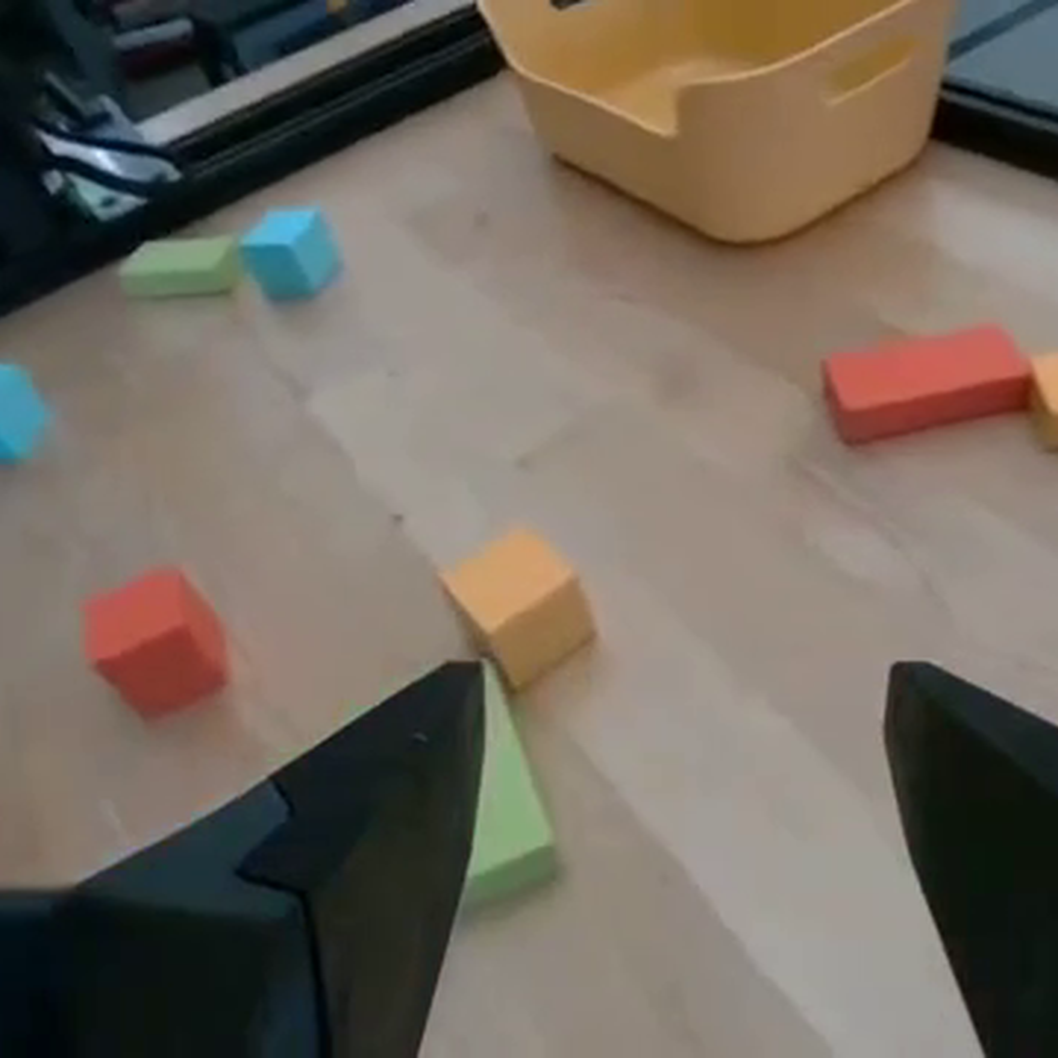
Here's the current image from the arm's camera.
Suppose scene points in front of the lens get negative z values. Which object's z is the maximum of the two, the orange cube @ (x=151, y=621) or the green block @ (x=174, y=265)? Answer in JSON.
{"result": "the orange cube"}

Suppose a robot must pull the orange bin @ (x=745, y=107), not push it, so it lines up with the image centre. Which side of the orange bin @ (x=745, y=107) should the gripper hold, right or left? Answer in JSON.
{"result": "left"}

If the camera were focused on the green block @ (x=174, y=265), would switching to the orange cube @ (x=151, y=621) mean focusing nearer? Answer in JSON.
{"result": "yes"}

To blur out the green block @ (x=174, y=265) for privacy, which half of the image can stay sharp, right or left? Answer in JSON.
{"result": "right"}

